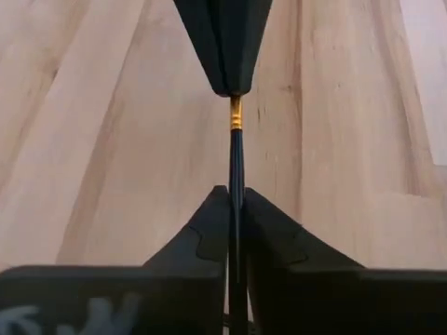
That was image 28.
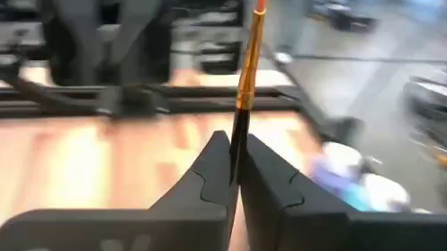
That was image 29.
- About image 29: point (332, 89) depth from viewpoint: 264.4 cm
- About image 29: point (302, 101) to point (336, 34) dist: 363.0 cm
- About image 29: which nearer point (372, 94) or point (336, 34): Point (372, 94)
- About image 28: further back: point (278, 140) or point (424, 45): Point (424, 45)
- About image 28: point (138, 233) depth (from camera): 17.4 cm
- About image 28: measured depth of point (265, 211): 8.5 cm
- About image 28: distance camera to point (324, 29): 26.3 cm
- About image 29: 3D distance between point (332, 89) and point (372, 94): 38.3 cm
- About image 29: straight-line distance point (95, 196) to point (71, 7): 32.1 cm
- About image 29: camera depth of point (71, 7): 14.8 cm
